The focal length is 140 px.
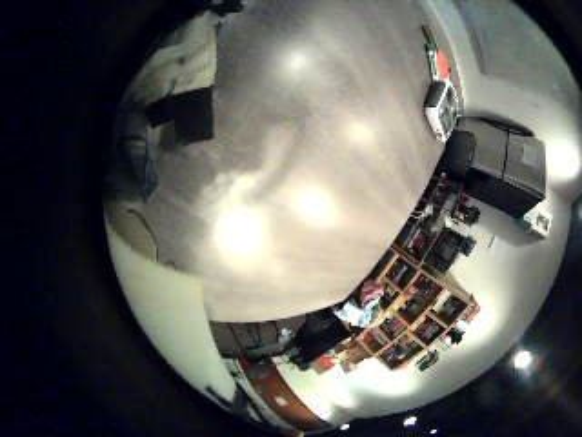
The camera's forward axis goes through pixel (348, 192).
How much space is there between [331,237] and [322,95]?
9.85 inches

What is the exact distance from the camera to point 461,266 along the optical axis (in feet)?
4.332

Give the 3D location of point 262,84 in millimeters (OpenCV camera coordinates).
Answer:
(-98, -123, 112)

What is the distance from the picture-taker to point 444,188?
1.780 metres

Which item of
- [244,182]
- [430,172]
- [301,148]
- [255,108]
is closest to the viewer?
[255,108]

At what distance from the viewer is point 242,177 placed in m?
0.138

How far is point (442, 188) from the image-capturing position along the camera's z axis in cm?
175.4

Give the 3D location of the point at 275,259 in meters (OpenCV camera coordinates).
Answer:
(-0.129, 0.117, 0.205)

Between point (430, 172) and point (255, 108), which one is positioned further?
point (430, 172)

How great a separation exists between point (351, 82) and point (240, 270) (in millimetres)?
351

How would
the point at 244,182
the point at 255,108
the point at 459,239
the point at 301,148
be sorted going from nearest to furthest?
the point at 255,108 < the point at 244,182 < the point at 301,148 < the point at 459,239

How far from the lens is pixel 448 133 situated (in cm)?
37.0

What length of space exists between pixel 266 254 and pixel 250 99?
22.2 centimetres

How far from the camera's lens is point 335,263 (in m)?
0.312

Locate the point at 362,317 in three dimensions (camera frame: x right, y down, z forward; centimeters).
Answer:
(12.5, 116.0, 97.5)

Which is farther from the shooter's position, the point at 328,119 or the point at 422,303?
the point at 422,303

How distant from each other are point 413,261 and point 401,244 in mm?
377

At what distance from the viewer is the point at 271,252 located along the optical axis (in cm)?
19.7

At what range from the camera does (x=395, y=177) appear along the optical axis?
33.2 cm

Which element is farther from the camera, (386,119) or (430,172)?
(430,172)

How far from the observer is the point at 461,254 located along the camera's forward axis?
4.520ft

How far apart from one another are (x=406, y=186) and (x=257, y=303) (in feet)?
1.600

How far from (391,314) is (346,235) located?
1.955 m
